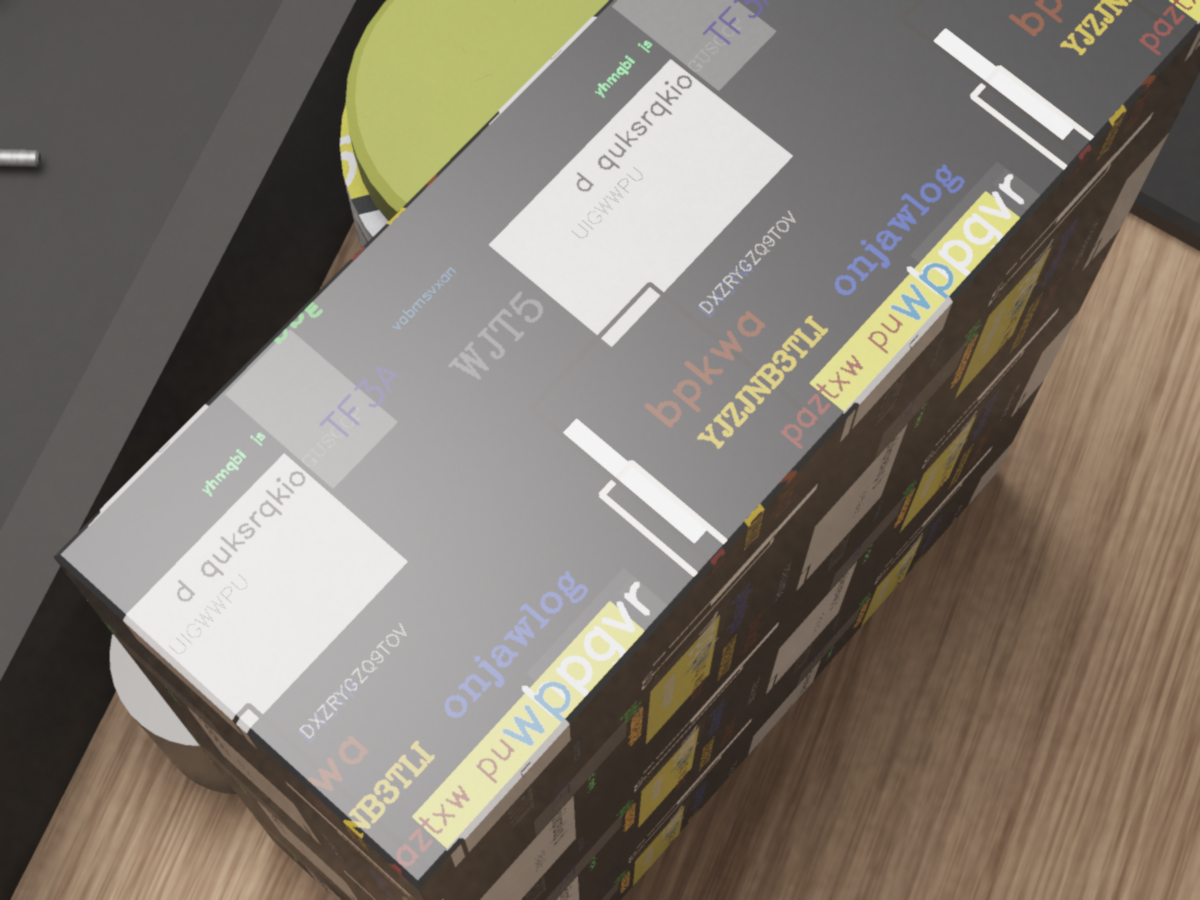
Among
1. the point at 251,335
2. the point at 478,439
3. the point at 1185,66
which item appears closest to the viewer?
the point at 478,439

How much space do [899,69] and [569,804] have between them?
0.376 feet

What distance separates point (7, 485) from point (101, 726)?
0.194 feet

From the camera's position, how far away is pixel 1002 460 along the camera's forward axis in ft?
1.755

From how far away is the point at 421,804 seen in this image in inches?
11.71

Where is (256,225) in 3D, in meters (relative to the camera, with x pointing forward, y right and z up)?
(0.494, -0.070, 0.046)

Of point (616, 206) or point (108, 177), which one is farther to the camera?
point (108, 177)

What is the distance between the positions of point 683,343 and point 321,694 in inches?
2.58

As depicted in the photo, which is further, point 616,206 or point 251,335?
point 251,335

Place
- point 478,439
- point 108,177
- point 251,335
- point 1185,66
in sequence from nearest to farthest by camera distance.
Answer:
point 478,439 → point 1185,66 → point 251,335 → point 108,177

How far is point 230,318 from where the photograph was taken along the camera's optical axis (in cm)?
50.2

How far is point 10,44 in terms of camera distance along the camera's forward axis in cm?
57.6

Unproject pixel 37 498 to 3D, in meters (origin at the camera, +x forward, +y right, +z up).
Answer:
(0.464, -0.108, -0.009)

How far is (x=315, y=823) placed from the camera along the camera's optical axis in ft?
1.134

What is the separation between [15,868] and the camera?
1.670 ft

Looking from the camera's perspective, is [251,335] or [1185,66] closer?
[1185,66]

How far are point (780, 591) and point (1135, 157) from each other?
3.39 inches

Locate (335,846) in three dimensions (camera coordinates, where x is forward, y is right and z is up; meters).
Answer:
(0.354, -0.039, -0.058)

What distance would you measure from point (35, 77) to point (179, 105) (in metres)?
0.035

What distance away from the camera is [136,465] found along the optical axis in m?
0.480

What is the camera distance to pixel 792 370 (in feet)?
1.035

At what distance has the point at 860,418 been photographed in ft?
1.063

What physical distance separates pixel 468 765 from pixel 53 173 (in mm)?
306
